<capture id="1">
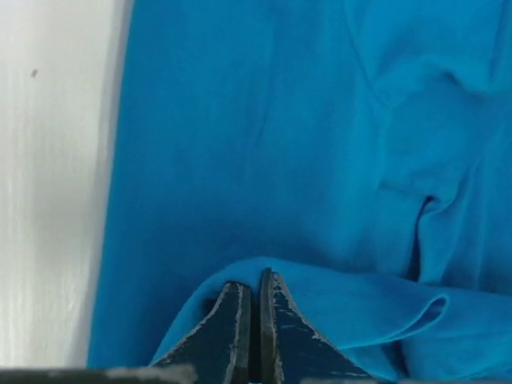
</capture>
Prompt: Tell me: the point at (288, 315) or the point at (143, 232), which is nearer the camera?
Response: The point at (288, 315).

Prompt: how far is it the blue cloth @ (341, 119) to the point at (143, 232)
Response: Roughly 8.9 centimetres.

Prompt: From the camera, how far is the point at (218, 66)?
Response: Roughly 17.1 centimetres.

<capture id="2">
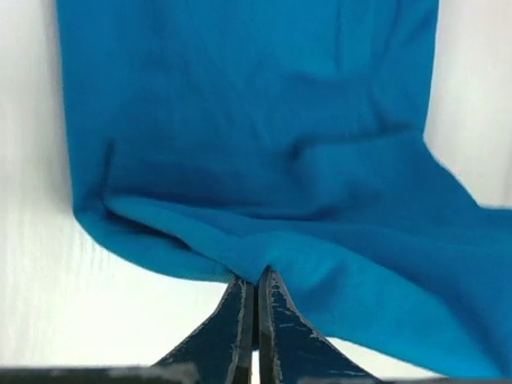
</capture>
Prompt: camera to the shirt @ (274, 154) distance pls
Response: Roughly 28.8 centimetres.

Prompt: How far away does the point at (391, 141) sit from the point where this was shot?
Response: Roughly 32.9 centimetres.

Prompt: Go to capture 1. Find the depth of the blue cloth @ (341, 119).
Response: Roughly 19.4 centimetres.

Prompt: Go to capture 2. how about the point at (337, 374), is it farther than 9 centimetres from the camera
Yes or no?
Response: No.

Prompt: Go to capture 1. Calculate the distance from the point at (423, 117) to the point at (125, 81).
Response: Roughly 13.3 centimetres.

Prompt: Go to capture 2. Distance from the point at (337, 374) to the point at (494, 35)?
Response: Roughly 39.5 centimetres.

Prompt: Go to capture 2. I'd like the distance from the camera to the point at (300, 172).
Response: Roughly 29.4 centimetres.

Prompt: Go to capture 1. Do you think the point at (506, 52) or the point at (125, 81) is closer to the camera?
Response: The point at (125, 81).

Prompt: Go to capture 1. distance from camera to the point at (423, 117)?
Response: Roughly 22.0 centimetres.

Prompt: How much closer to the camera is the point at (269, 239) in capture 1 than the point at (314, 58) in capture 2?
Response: 10.4 centimetres.

